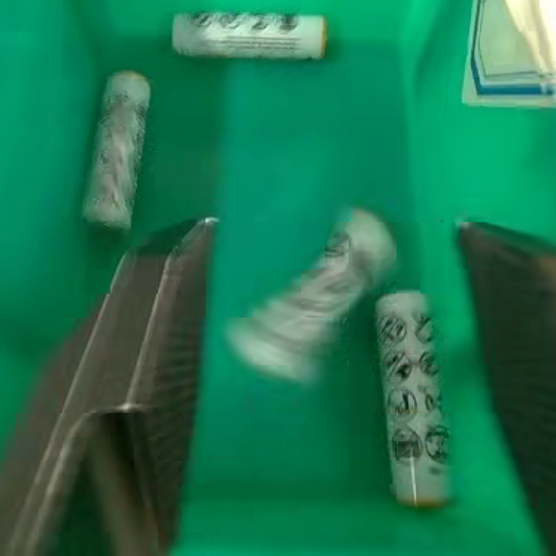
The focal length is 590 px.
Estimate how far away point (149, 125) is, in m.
0.22
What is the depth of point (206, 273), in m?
0.09
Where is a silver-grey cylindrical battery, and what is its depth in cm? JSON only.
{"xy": [418, 430], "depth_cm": 15.8}
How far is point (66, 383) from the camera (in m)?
0.06
